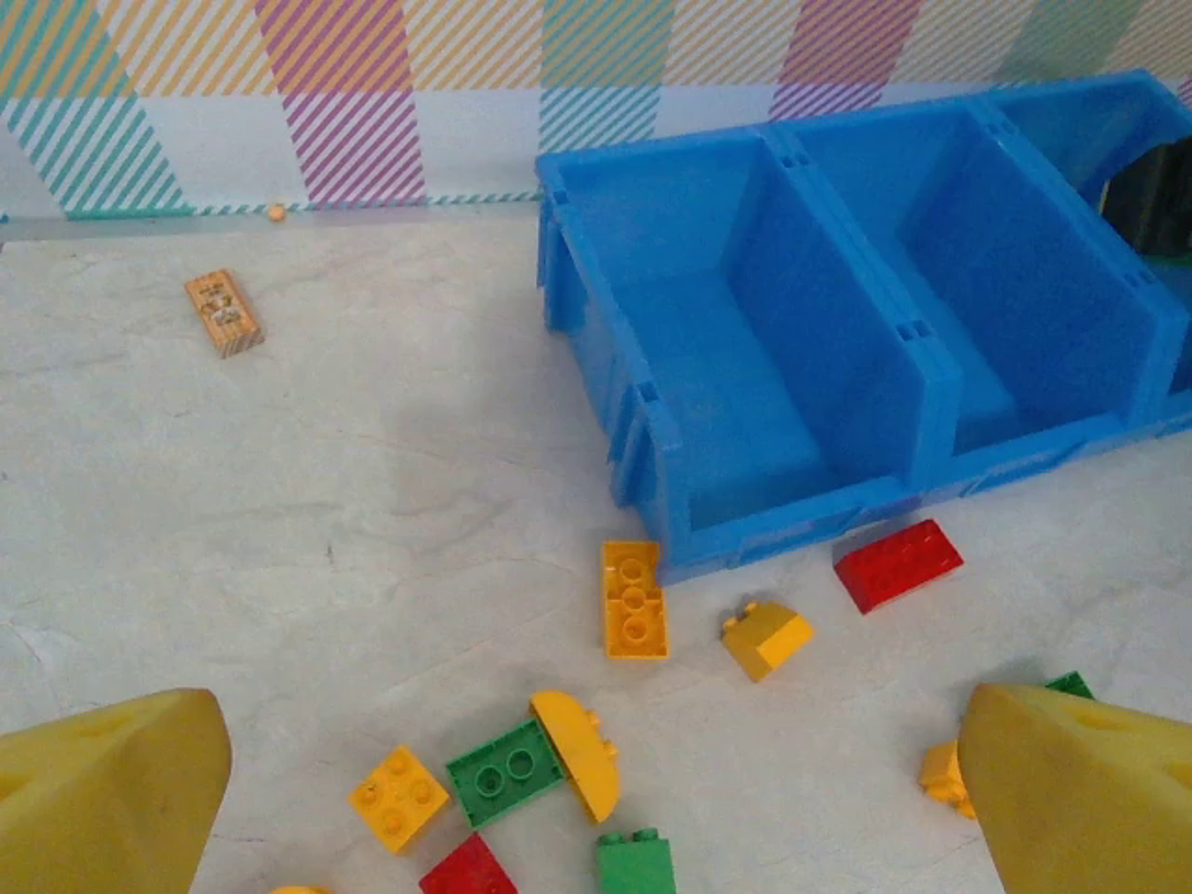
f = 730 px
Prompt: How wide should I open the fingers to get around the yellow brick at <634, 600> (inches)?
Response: Looks like 1.3 in.

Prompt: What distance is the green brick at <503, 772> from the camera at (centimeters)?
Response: 34.3 cm or so.

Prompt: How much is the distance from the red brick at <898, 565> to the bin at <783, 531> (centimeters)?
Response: 8.3 cm or so.

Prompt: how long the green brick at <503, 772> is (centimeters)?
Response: My estimate is 4.7 cm.

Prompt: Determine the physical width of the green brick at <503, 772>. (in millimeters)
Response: Roughly 30 mm.

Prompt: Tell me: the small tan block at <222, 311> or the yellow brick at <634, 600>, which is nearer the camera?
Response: The yellow brick is closer to the camera.

